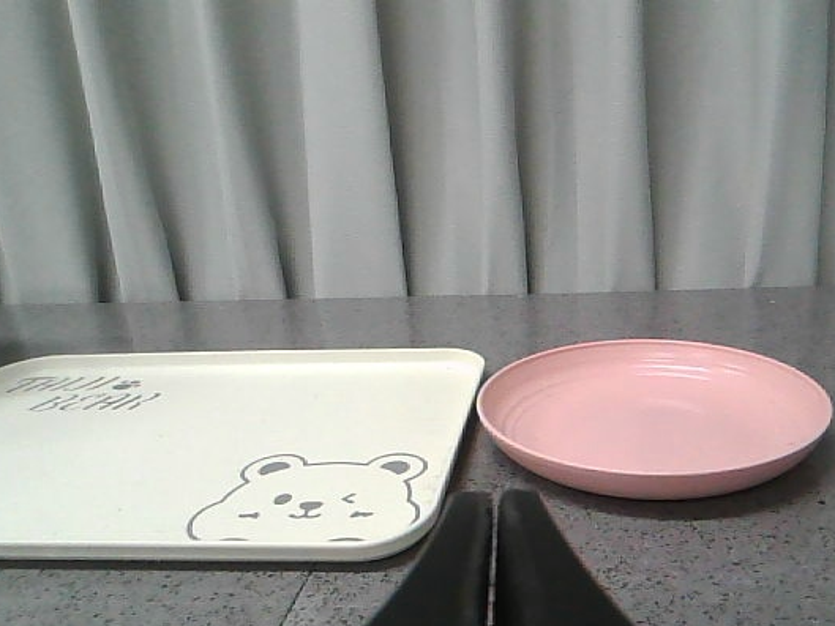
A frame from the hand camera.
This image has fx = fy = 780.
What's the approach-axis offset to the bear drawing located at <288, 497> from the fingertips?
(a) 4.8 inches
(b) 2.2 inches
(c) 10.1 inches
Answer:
(c)
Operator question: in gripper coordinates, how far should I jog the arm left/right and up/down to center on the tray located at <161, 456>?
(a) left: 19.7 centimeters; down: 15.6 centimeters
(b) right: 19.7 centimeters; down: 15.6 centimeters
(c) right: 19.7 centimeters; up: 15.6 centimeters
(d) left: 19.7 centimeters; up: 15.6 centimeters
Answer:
(a)
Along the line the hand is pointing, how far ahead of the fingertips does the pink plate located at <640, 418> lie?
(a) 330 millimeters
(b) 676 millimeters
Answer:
(a)
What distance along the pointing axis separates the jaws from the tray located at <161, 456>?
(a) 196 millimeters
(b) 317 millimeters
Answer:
(b)
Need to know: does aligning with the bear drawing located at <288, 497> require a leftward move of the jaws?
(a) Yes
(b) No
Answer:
(a)
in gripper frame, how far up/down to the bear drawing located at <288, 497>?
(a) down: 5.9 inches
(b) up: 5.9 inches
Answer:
(a)
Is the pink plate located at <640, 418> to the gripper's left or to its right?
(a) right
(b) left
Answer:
(a)
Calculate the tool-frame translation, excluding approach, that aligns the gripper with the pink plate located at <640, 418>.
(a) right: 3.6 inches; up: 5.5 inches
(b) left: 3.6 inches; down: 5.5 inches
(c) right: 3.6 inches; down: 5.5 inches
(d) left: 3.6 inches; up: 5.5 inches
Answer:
(c)
